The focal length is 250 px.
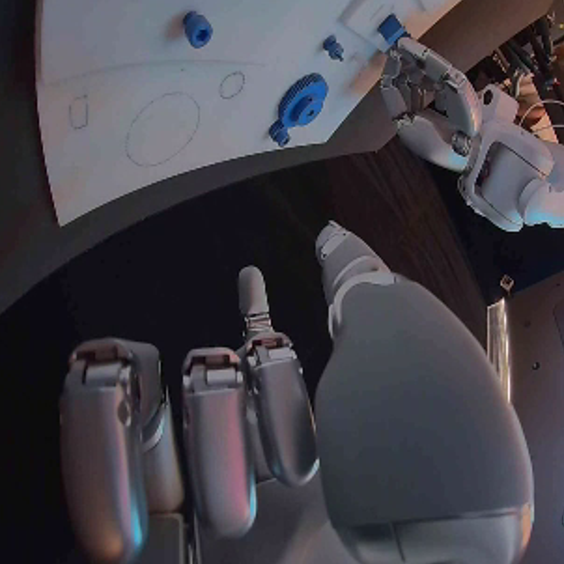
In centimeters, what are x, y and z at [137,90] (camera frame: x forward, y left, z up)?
(13.7, 9.6, 10.0)

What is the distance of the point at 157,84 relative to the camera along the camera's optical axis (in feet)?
0.476

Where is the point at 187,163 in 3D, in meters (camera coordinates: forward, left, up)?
(0.237, 0.095, 0.095)

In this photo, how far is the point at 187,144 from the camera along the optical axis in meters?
0.215

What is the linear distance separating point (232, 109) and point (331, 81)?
132 millimetres

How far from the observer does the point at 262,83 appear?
21.0 centimetres

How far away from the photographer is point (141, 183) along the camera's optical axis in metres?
0.210

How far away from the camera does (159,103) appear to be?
158 mm

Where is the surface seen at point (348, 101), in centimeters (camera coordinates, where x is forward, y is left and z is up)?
(33.7, -9.1, 21.9)

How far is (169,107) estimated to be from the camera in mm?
167

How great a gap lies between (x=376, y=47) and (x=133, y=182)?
0.283m

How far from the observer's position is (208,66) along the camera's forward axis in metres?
0.159

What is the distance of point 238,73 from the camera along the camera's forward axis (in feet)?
0.600

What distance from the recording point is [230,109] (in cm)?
21.5
